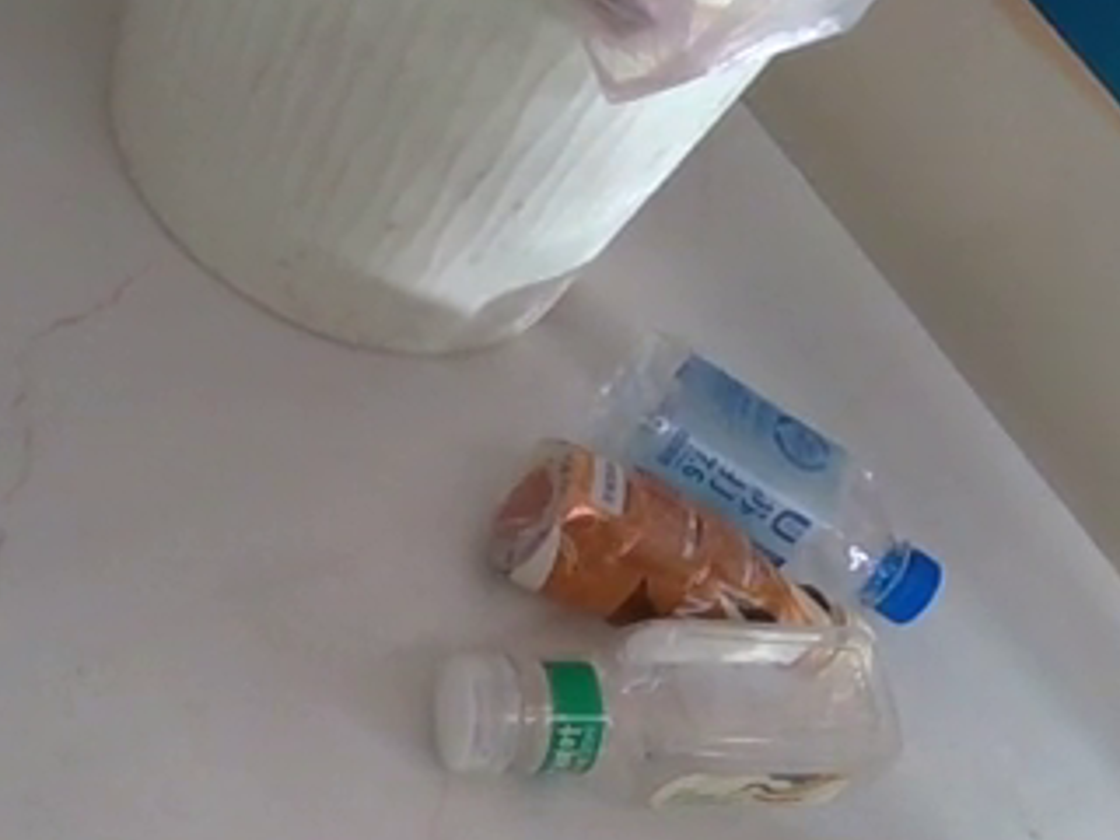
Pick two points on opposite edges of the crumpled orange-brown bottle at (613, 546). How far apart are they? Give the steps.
True size ≈ 10.7 cm
Edge pixels: (509, 494), (763, 621)
Apparent size = sqrt((763 - 509)^2 + (621 - 494)^2) = 284 px
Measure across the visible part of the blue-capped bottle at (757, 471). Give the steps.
True size ≈ 16.3 cm
Edge pixels: (617, 378), (937, 592)
Apparent size = sqrt((937 - 617)^2 + (592 - 378)^2) = 385 px
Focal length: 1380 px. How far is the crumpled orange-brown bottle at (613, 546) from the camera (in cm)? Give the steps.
Distance = focal length * true size / apparent size = 1380 * 10.7 / 284 = 52.0 cm
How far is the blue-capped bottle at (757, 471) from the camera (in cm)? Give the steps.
Distance = focal length * true size / apparent size = 1380 * 16.3 / 385 = 58.4 cm
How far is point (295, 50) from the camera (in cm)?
45.5
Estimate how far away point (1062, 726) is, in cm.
63.2
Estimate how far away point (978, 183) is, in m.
0.798
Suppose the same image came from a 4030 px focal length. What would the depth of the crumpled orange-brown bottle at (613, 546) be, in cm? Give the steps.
Distance = focal length * true size / apparent size = 4030 * 10.7 / 284 = 151.8 cm
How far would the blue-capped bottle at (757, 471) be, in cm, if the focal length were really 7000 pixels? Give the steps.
Distance = focal length * true size / apparent size = 7000 * 16.3 / 385 = 296.4 cm
